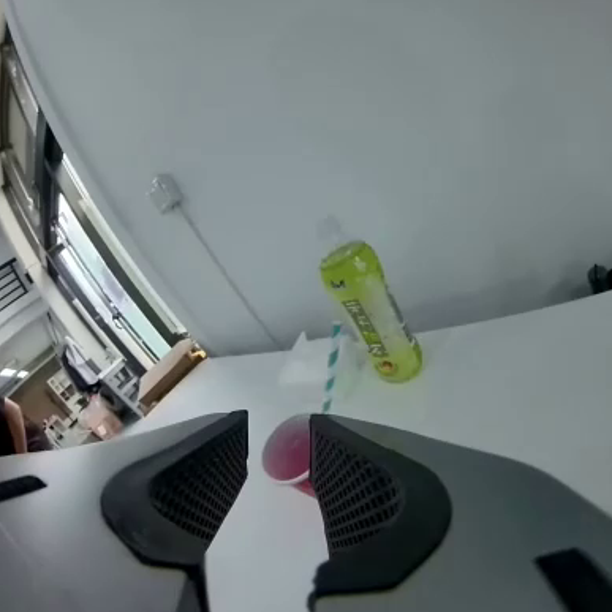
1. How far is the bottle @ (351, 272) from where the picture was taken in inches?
I'd estimate 8.9 inches.
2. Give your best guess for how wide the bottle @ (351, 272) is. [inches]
Around 2.0 inches, I'd say.
